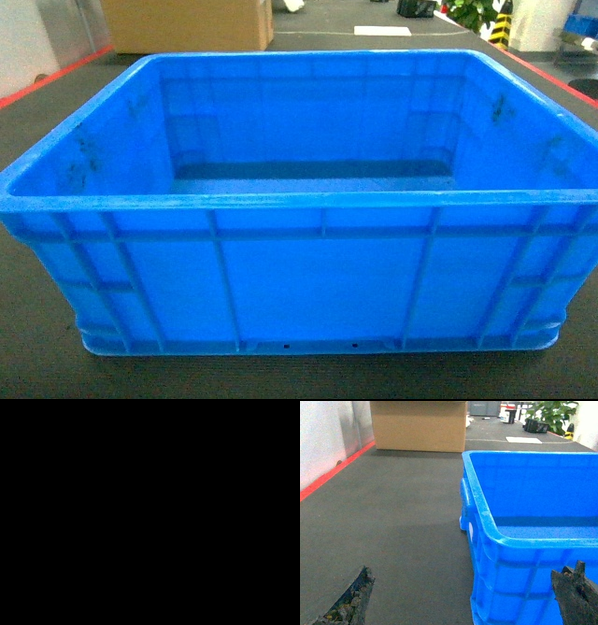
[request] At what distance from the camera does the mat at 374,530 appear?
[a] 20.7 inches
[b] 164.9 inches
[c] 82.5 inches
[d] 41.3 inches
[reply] [a]
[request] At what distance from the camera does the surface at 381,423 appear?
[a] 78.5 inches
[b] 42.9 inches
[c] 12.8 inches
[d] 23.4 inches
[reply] [b]
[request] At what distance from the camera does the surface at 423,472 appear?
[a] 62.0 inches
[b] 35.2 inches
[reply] [b]
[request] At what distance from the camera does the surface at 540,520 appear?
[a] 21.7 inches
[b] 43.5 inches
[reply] [a]
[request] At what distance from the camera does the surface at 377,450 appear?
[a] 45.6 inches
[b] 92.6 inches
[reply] [a]
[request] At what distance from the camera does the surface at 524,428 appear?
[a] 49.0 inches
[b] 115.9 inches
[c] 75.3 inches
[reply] [c]
